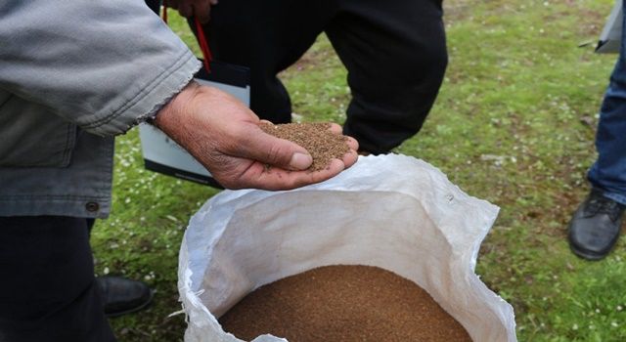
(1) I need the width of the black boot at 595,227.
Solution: around 0.11 m
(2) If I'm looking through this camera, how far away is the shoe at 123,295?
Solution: around 2.00 m
